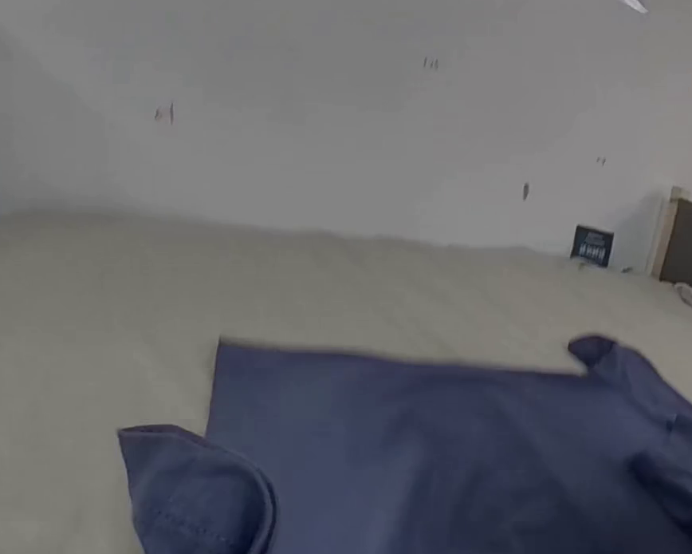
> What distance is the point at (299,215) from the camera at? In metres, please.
Maybe 1.133 m.
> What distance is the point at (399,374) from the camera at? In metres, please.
Maybe 0.411 m.
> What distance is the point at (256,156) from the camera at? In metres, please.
Maybe 1.066 m.
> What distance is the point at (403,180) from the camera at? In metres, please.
Maybe 1.167 m.
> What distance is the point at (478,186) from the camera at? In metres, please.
Maybe 1.221 m.
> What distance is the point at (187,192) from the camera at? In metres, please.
Maybe 1.052 m.
